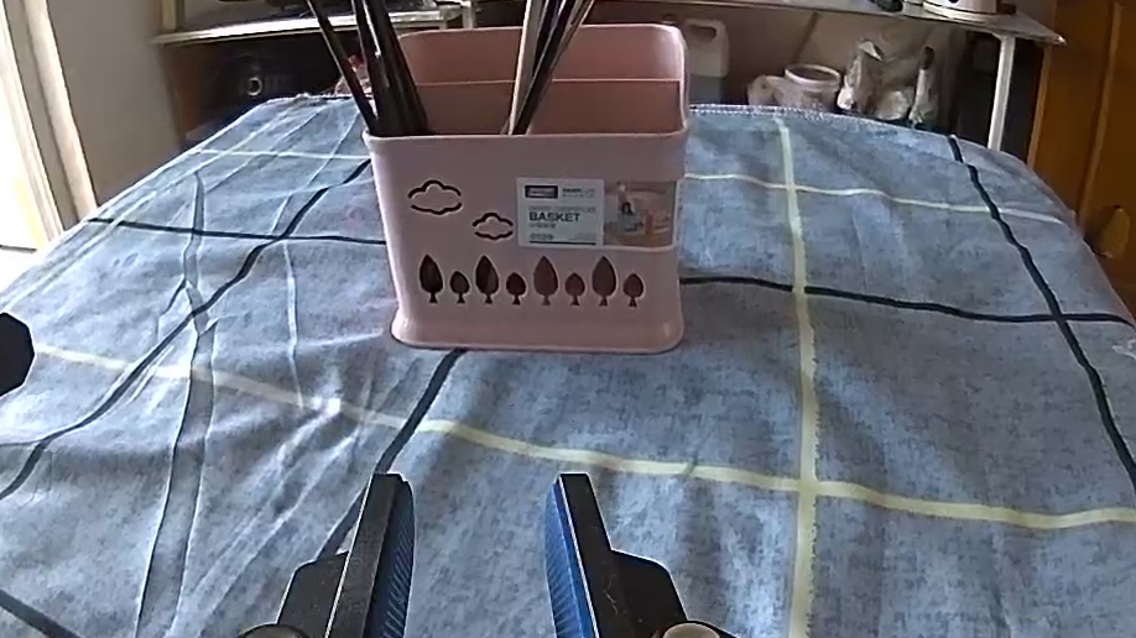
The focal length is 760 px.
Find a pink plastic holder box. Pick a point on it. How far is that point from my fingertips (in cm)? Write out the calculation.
Where the fingertips would meet: at (479, 519), depth ~ 12.9 cm
Pink plastic holder box: at (542, 240), depth ~ 34.9 cm
Forward = object depth - fingertip depth = 34.9 - 12.9 = 22.0 cm
Right of the fingertips ~ 3.1 cm
Down from the fingertips ~ -6.8 cm
Distance = sqrt(forward**2 + right**2 + down**2) = sqrt(22.0**2 + 3.1**2 + (-6.8)**2) = 23.2 cm
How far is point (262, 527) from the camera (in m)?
0.285
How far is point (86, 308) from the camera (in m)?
0.450
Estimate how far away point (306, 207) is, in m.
0.542
